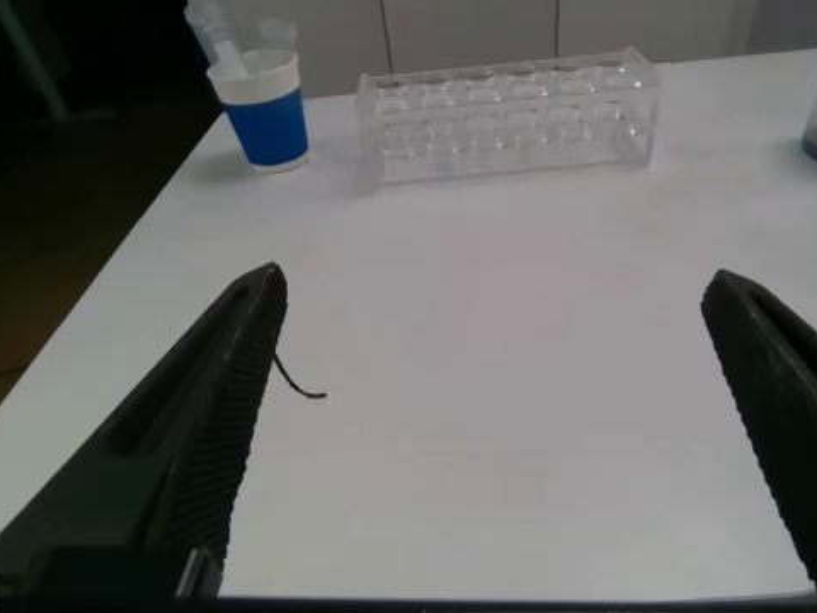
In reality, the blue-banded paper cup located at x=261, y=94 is 6.3 centimetres wide.
